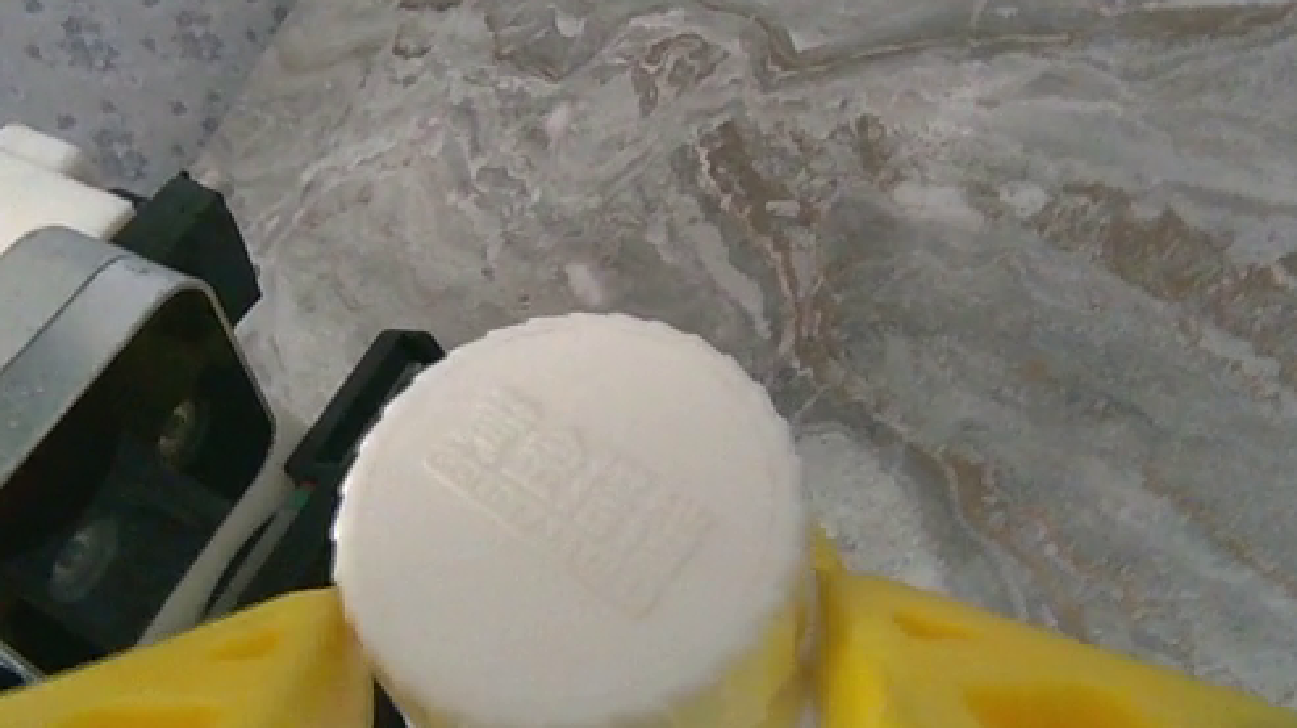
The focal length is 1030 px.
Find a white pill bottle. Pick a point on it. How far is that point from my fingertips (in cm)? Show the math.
Where the fingertips would meet: at (588, 634), depth ~ 9.3 cm
White pill bottle: at (577, 574), depth ~ 8.1 cm
Forward = object depth - fingertip depth = 8.1 - 9.3 = -1.2 cm
Right of the fingertips ~ -0.1 cm
Down from the fingertips ~ -0.9 cm
Straight-line distance = sqrt(forward**2 + right**2 + down**2) = sqrt((-1.2)**2 + (-0.1)**2 + (-0.9)**2) = 1.5 cm
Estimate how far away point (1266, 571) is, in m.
0.259
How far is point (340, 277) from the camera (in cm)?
58.0
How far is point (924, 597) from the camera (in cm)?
8.5
